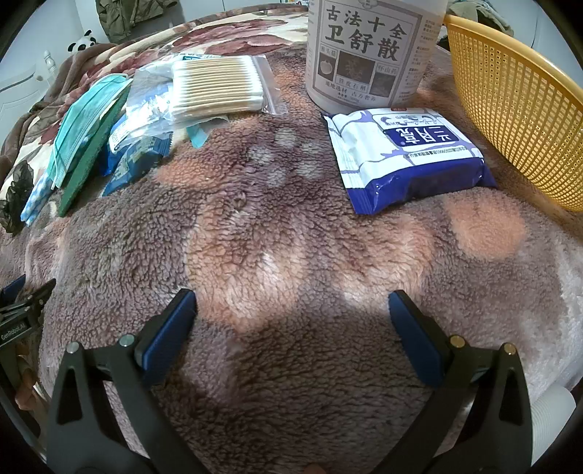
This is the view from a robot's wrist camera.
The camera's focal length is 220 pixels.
Say whether pixel (441,156) sits closer to the lens than pixel (214,135) does. Answer in JSON.
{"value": true}
farther from camera: pixel (322,100) than pixel (185,308)? Answer in JSON.
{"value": true}
For this image, determine the depth of pixel (357,389). In centimeters, please. No need to be exact. Answer in JSON.
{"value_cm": 7}
Report the depth value at pixel (186,253). In centimeters, please. No need to be exact. Answer in JSON.
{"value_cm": 10}
What's the camera's distance to pixel (320,267) in centimeters? No need to be exact. Answer in JSON.
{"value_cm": 10}
